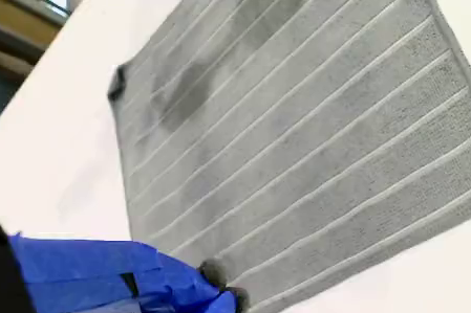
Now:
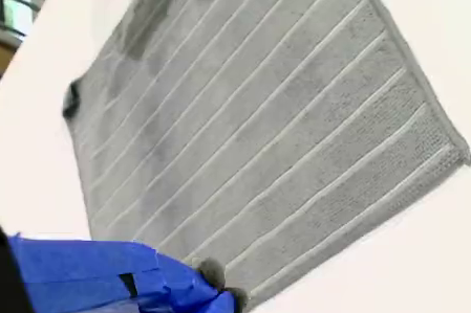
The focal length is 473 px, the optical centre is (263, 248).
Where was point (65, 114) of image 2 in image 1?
[110, 97]
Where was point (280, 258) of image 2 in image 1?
[321, 261]
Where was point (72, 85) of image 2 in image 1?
[120, 69]
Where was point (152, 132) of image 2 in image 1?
[199, 124]
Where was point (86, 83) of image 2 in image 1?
[134, 68]
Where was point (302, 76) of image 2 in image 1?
[359, 86]
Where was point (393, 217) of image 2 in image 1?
[441, 233]
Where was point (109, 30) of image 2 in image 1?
[160, 19]
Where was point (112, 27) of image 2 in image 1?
[164, 16]
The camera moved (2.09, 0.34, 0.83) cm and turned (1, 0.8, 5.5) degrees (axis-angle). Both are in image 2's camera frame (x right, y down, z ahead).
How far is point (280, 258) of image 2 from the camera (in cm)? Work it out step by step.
Same point in image 1: (321, 261)
Lens distortion: small
Without the rotation = (321, 261) rotated by (-1, -0.8, -5.5) degrees = (316, 264)
Disparity in x = 316 - 280 = 36 px
Pixels from centre = 316 - 263 = 53 px
Depth = (focal length * move right - pixels from centre * move ahead) / disparity = (473 * 2.09 - 53 * 0.83) / 36 = (988.57 - 43.99) / 36 = 944.58 / 36 = 26.2 cm
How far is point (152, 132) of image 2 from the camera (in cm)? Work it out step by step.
Same point in image 1: (199, 124)
Lens distortion: small
Without the rotation = (199, 124) rotated by (-1, -0.8, -5.5) degrees = (181, 140)
Disparity in x = 181 - 152 = 29 px
Pixels from centre = 181 - 263 = -82 px
Depth = (focal length * move right - pixels from centre * move ahead) / disparity = (473 * 2.09 - (-82) * 0.83) / 29 = (988.57 - (-68.06)) / 29 = 1056.63 / 29 = 36.4 cm
